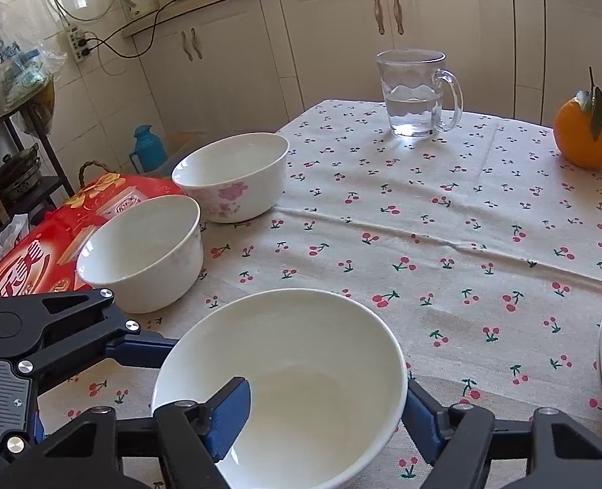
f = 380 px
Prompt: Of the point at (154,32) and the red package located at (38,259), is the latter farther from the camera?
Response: Nope

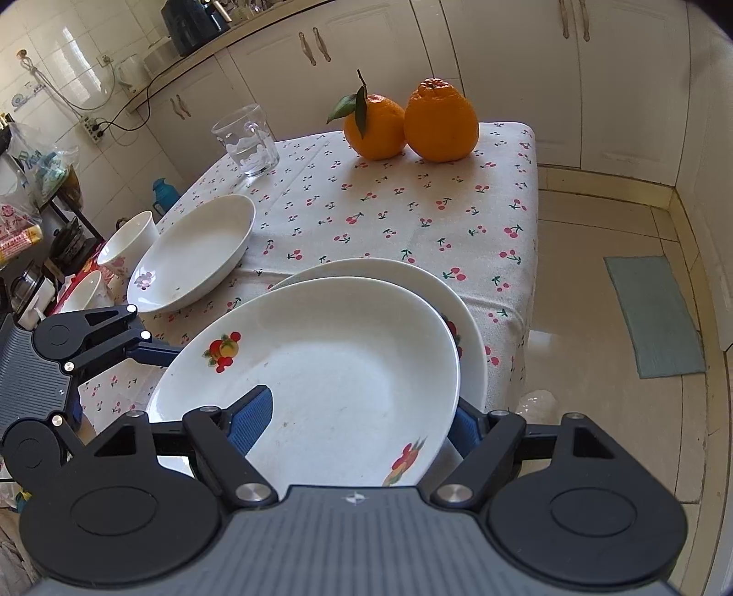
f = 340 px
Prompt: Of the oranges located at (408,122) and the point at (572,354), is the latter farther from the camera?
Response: Yep

